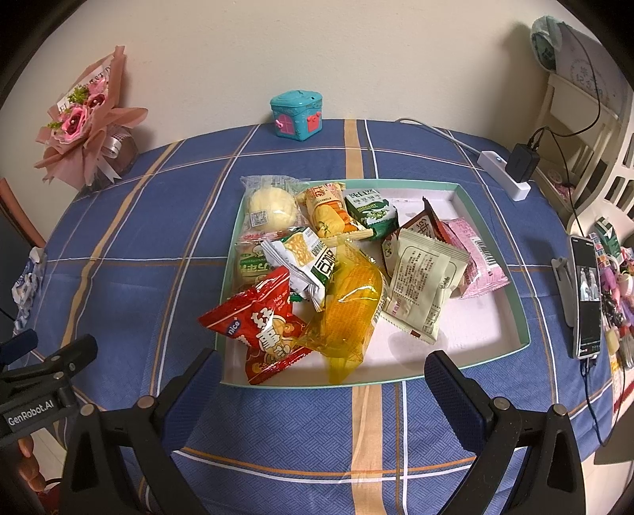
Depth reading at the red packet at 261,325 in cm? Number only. 16.2
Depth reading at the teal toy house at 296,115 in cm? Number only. 34.8
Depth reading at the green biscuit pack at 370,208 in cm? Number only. 24.3
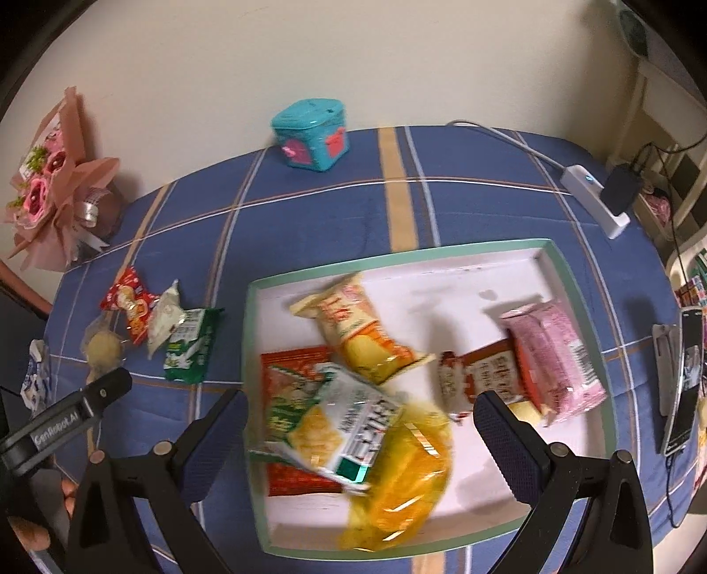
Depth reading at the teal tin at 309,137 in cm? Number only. 27.0
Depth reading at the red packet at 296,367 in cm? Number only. 20.9
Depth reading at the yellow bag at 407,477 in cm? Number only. 13.3
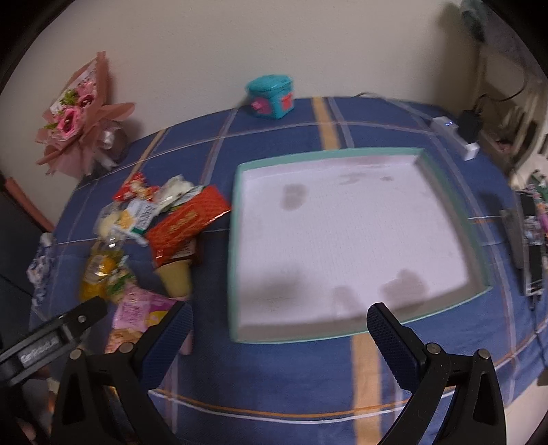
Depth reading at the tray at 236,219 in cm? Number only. 24.0
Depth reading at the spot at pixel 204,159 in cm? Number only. 34.7
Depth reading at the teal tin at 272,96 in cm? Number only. 33.5
